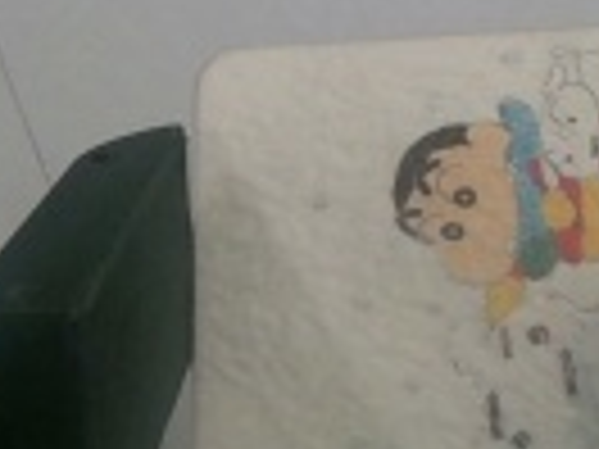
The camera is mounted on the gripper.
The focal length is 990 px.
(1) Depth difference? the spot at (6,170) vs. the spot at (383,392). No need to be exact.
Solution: 0.13 meters.
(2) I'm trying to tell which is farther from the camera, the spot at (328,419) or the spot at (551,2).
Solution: The spot at (551,2).
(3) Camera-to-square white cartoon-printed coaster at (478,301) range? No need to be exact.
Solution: 0.09 meters.
